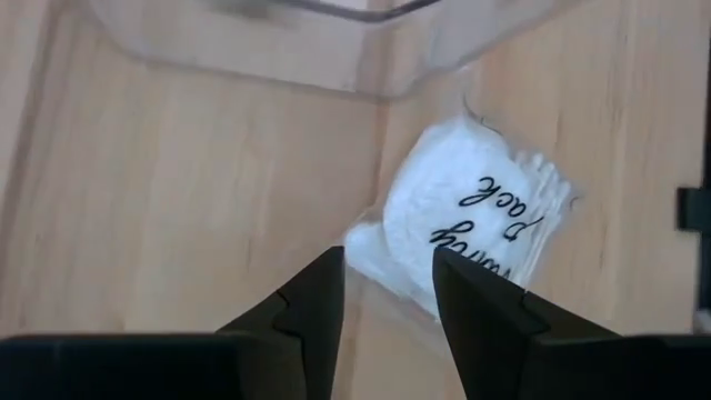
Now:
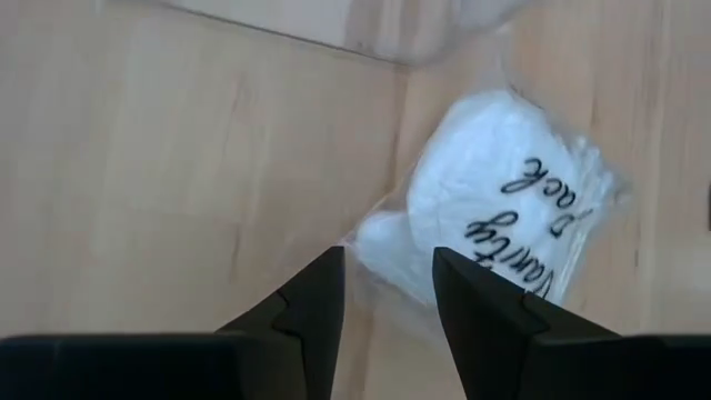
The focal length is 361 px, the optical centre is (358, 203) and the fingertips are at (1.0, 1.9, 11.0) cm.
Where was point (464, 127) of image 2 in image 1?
[431, 152]
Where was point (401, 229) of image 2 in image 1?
[379, 237]
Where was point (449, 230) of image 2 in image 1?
[416, 237]
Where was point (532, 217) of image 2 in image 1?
[487, 225]
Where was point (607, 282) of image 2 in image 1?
[574, 279]
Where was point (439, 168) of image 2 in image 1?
[408, 187]
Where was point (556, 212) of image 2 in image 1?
[508, 220]
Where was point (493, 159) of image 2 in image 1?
[453, 178]
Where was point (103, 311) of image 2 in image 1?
[145, 309]
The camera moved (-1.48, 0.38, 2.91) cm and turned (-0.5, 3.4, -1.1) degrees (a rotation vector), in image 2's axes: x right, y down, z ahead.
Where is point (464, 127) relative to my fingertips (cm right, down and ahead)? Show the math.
Match in image 1: (431, 152)
Lens distortion: small
With the camera's turn undone = (431, 152) rotated by (0.5, -3.4, 1.1) degrees = (410, 151)
Parallax in x = 410 - 464 = -54 px
Pixels from centre = 410 - 358 = 52 px
Depth = (focal length × move right - pixels from centre × move ahead) / parallax = (361 × (-1.48) - 52 × 2.91) / (-54) = (-534.28 - 151.32) / (-54) = -685.6 / (-54) = 12.7 cm
Right of the camera = (x - centre x) × depth / focal length = (464 - 358) × 12.7 / 361 = 3.7 cm
Down from the camera = (y - centre y) × depth / focal length = (127 - 203) × 12.7 / 361 = -2.7 cm
From the fingertips = (right, down, depth) - fingertips = (3.7, -2.7, 12.7) - (1.0, 1.9, 11.0) = (2.7, -4.6, 1.7) cm
Between the fingers? no
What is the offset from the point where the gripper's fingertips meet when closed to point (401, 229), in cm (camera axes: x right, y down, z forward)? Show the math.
Match in image 1: (379, 237)
Lens distortion: small
With the camera's turn undone = (379, 237) rotated by (0.5, -3.4, 1.1) degrees = (357, 234)
Parallax in x = 357 - 401 = -44 px
Pixels from centre = 357 - 358 = -1 px
Depth = (focal length × move right - pixels from centre × move ahead) / parallax = (361 × (-1.48) - (-1) × 2.91) / (-44) = (-534.28 - (-2.91)) / (-44) = -531.37 / (-44) = 12.1 cm
Right of the camera = (x - centre x) × depth / focal length = (401 - 358) × 12.1 / 361 = 1.4 cm
Down from the camera = (y - centre y) × depth / focal length = (229 - 203) × 12.1 / 361 = 0.9 cm
From the fingertips = (right, down, depth) - fingertips = (1.4, 0.9, 12.1) - (1.0, 1.9, 11.0) = (0.4, -1.0, 1.1) cm
Between the fingers? maybe
